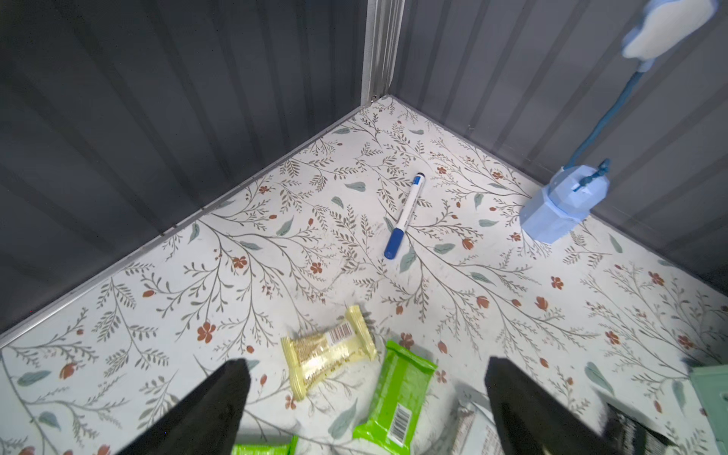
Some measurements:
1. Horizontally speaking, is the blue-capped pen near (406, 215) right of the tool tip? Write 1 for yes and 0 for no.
1
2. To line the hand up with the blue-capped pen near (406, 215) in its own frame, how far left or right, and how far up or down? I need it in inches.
2.3 in to the right; 2.1 in down
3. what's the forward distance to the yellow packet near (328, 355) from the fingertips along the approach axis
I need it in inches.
4.1 in
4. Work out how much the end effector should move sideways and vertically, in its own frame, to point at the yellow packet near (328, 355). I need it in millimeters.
33 mm to the left; 125 mm down
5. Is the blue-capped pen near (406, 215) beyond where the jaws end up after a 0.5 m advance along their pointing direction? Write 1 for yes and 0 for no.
0
